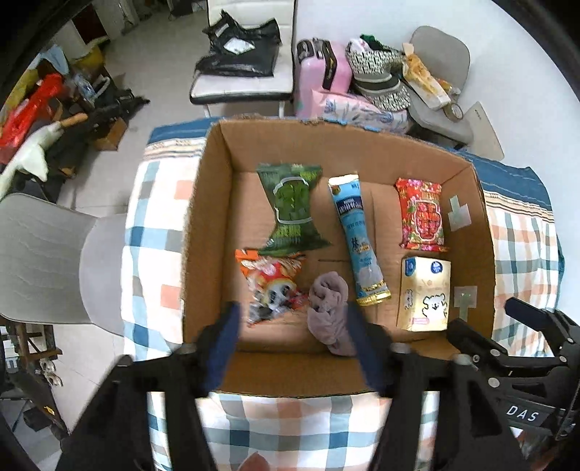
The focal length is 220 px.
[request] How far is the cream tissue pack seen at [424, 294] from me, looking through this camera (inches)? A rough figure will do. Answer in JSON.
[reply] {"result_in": 9}
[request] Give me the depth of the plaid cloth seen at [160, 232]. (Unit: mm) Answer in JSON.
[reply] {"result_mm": 274}
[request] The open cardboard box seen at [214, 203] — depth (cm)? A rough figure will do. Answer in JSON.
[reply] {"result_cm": 23}
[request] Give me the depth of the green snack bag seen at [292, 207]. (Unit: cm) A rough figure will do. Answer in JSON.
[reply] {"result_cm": 24}
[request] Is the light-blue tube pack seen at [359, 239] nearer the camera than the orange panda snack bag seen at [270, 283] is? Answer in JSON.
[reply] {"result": false}
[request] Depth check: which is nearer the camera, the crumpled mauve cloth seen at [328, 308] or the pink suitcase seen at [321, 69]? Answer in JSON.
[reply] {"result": "crumpled mauve cloth"}
